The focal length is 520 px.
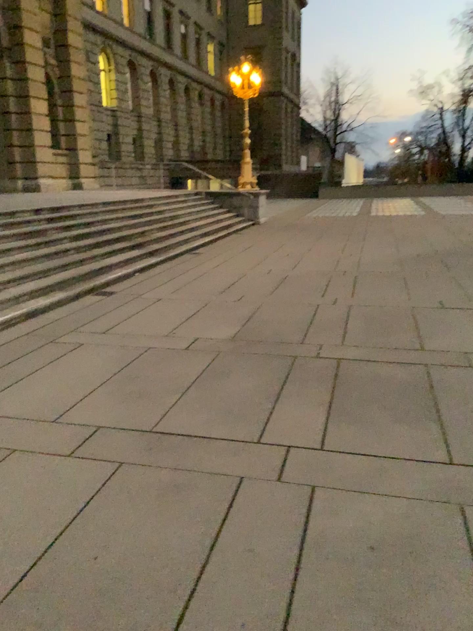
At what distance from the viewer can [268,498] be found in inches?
109

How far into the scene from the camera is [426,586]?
2.12 meters

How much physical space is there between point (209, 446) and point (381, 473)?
1.06 m

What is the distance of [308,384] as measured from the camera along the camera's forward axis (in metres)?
4.24

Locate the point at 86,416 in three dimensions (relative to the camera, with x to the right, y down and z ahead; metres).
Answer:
(-1.07, 0.77, 3.76)

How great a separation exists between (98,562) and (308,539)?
95 cm

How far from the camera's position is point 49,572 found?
2270 millimetres

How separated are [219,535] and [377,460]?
1.09 meters

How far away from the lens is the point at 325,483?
2875 millimetres

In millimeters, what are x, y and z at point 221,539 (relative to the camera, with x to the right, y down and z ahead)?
(-64, 1079, 2445)

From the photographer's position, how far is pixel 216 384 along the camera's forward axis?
430cm

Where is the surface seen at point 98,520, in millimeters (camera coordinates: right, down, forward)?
(-681, 1051, 2604)

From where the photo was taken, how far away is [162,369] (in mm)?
4664

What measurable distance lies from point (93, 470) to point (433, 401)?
2.42 meters

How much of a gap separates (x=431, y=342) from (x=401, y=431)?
1.82 metres

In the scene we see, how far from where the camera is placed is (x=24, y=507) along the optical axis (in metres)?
2.72

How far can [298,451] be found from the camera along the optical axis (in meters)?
3.23
